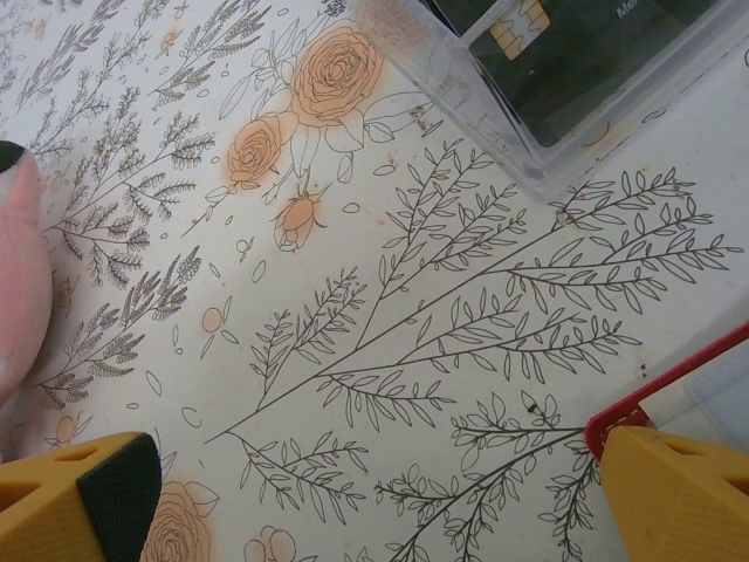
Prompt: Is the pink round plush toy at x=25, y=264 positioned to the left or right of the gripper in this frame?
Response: I'm going with left.

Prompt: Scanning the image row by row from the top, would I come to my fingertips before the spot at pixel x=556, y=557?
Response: Yes.

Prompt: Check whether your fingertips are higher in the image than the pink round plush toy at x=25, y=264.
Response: No.

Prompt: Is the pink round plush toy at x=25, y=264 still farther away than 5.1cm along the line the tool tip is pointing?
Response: Yes

